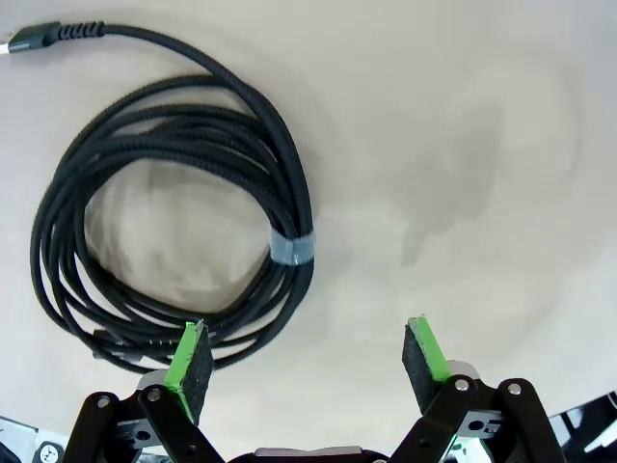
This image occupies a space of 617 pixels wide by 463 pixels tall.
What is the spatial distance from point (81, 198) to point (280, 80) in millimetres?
95

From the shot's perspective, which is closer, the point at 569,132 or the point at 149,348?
the point at 569,132

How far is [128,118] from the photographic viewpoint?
0.119 metres

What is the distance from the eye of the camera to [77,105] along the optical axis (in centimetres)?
11.6

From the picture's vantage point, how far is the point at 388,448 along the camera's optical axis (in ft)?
0.982

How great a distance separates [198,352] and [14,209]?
0.126 meters

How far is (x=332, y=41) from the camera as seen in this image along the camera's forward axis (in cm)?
11.6

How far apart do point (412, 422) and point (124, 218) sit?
275mm

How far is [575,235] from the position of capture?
175 millimetres

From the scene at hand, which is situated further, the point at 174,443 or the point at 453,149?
the point at 453,149

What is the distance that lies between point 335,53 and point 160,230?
0.107 m

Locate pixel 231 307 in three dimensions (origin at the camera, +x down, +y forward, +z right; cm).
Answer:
(3.5, 17.0, -3.8)

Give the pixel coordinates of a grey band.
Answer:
(290, 250)

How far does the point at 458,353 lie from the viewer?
8.66 inches

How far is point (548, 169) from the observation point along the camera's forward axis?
14.9 cm

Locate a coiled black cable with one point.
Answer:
[183,223]

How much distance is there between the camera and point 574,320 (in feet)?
0.733

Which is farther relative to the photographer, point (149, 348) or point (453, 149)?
point (149, 348)

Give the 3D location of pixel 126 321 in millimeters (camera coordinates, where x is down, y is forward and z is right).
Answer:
(44, 165, -96)
